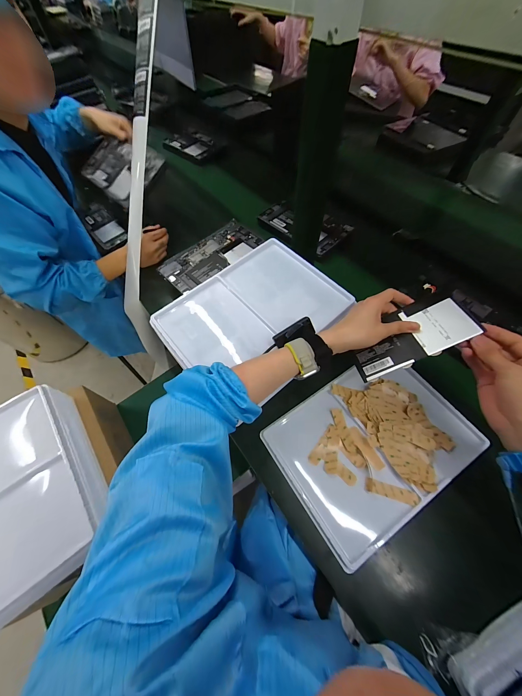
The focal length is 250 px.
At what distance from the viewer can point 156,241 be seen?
683 mm

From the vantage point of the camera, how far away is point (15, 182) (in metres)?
0.502

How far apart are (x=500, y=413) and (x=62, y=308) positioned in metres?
0.923

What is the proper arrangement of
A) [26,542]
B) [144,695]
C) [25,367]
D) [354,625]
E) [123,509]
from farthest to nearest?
[25,367] > [26,542] > [354,625] > [123,509] > [144,695]

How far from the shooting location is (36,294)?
0.606 m

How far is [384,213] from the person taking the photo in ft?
2.796

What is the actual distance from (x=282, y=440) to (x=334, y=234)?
585 mm

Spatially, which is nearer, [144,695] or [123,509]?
[144,695]

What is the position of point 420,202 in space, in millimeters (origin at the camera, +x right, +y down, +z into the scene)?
(642, -584, 1006)

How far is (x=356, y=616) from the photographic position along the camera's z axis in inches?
14.35

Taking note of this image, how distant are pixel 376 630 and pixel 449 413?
0.351 m

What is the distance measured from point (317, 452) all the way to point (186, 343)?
0.311 m

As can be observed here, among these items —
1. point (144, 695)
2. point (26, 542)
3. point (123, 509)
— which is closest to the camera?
point (144, 695)

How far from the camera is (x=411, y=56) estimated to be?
118.2cm

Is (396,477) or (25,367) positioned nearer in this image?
(396,477)

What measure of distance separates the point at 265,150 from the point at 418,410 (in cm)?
120.5

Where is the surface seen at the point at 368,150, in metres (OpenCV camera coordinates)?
(0.472, -0.871, 1.101)

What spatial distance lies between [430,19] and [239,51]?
4.007 feet

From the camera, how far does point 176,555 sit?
20.0 centimetres

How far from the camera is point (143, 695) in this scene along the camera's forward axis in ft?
0.402

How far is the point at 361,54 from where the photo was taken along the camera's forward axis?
1219 mm

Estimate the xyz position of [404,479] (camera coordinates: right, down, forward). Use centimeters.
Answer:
(23.6, 21.5, 41.0)

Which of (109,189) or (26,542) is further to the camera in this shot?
(109,189)
